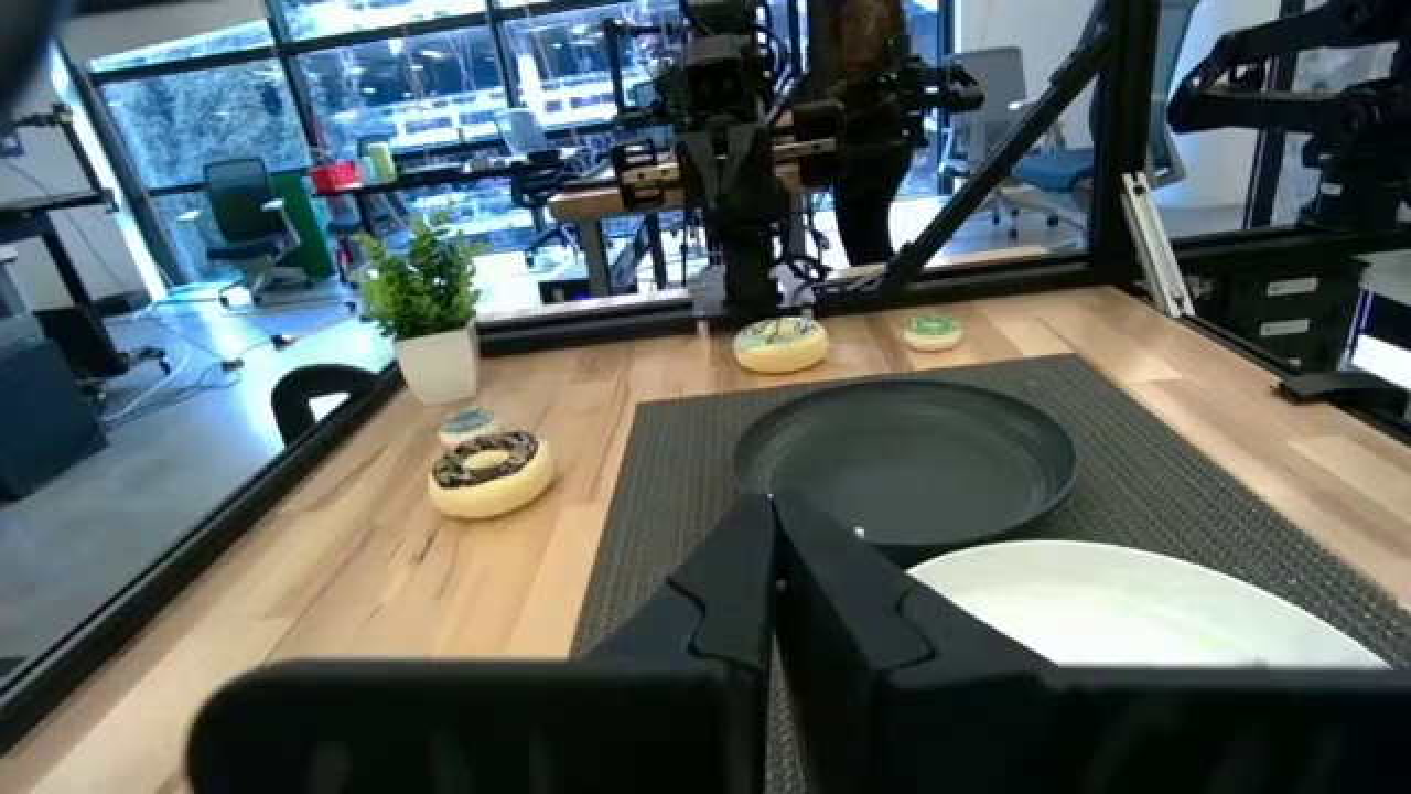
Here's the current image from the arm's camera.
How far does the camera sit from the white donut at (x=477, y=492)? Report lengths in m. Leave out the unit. 0.449
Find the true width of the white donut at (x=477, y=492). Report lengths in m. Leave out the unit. 0.079
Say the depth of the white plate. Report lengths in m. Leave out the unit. 0.305
